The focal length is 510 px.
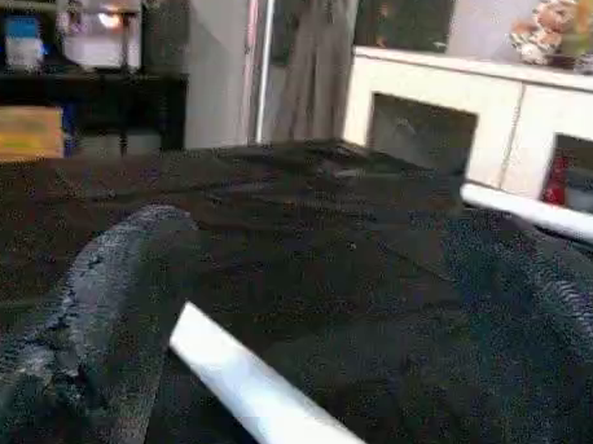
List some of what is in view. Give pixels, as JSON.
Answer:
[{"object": "grey curtain", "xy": [324, 8]}]

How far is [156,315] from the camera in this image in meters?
0.083

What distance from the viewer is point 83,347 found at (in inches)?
2.49

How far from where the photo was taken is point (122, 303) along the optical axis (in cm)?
7.2

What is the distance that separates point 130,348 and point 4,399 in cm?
1.9

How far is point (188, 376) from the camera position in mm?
272

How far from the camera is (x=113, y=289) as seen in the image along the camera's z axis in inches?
2.86

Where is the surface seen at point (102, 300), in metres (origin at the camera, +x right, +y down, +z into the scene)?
(-0.026, 0.011, 0.070)

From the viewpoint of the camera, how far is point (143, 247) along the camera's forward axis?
0.268 ft

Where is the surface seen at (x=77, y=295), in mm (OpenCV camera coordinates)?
(-30, 10, 71)

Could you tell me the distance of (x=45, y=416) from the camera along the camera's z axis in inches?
2.24

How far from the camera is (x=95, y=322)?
0.220ft
